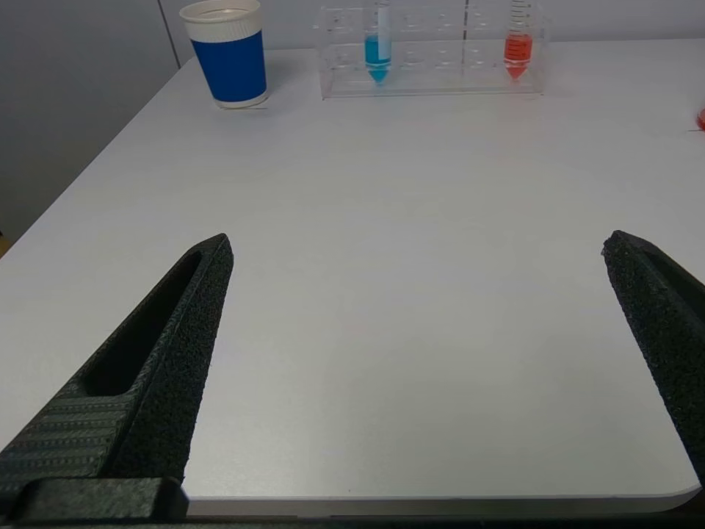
As the crow flies, the surface at (449, 395) to the surface at (52, 459) is 19.6 centimeters.
From where the picture was taken, the surface at (637, 34) is about 60.8 centimeters away.
The surface at (410, 137) is at a depth of 44.3 centimeters.
The surface at (449, 395) lies at roughly 23.7 centimeters from the camera.
